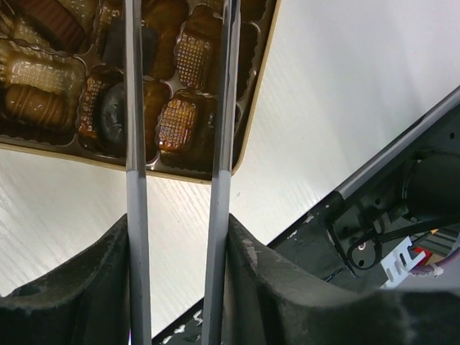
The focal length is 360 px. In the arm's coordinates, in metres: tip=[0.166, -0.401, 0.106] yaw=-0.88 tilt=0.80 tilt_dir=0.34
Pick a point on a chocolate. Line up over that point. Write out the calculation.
Chocolate: at (48, 15)
Where the gripper would land: (132, 185)
Error right in the picture ≈ -0.048 m
Error up in the picture ≈ 0.094 m
Picture right, in the arm's axes = (cos(yaw), sin(yaw)) = (cos(-0.88), sin(-0.88)) = (0.637, -0.771)
Picture up, in the arm's axes = (-sin(yaw), cos(yaw)) = (0.771, 0.637)
Move = error right × picture right + error up × picture up = -0.048 × (0.637, -0.771) + 0.094 × (0.771, 0.637) = (0.042, 0.097) m
Goal = tip + move = (0.166, -0.401) + (0.042, 0.097) = (0.208, -0.304) m
Length of the move = √(0.042² + 0.097²) = 0.106 m
Lined up already (within 0.02 m)? 0.106 ≥ 0.02, so no
